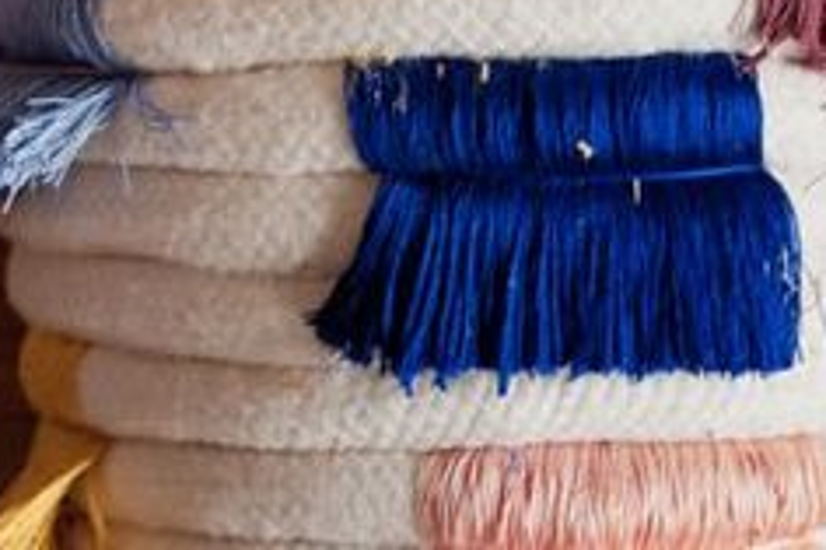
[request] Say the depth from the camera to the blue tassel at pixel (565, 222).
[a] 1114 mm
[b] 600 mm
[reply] b
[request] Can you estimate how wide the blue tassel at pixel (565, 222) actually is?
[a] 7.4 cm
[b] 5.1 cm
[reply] a
